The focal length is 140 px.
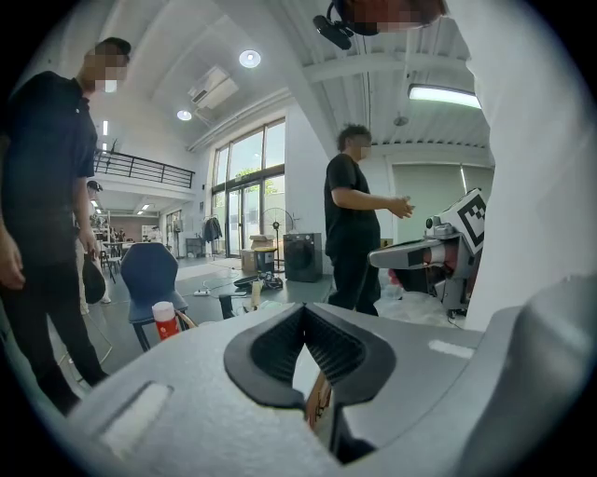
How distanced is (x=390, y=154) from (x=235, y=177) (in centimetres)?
457.5

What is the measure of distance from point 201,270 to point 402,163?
511.4 centimetres

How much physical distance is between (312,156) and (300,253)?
90.19 inches

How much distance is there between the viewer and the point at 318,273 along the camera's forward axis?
2570mm

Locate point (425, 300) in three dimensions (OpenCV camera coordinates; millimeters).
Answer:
(2116, 1115, 1794)

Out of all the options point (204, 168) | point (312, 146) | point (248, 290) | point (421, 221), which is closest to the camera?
point (248, 290)

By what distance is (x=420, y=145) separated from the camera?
2052 millimetres

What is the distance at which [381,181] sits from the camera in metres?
2.53

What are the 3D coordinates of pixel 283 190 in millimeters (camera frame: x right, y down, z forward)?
(-483, -1214, 3720)

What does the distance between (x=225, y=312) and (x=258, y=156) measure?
4.75 metres

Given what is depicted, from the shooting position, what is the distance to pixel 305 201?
10.433 ft

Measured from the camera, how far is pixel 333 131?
6.908 ft

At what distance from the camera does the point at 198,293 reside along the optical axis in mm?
1690

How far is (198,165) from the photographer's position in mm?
5104

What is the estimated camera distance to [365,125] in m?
1.89

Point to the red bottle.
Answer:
(164,320)

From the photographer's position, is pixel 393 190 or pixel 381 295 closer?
pixel 381 295
